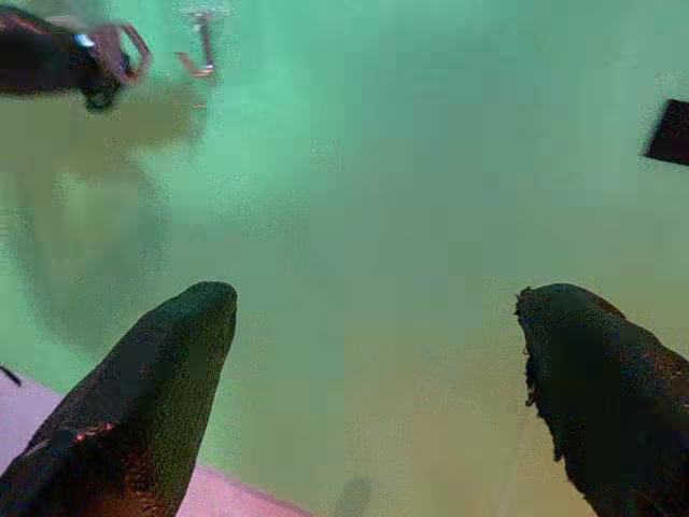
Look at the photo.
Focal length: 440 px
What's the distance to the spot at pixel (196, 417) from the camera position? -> 3.1 inches.
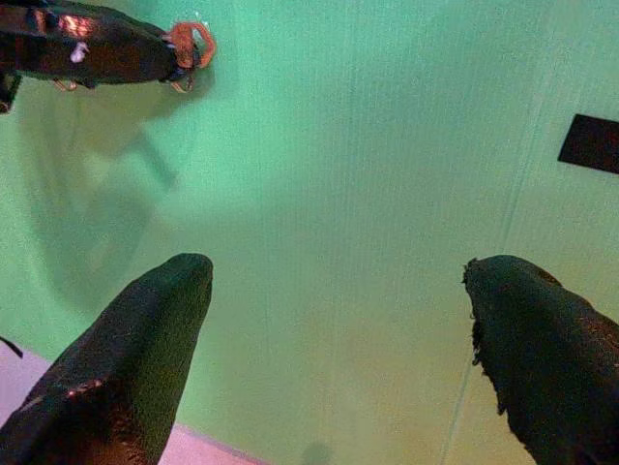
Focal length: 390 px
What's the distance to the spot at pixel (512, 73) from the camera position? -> 5.9 inches.
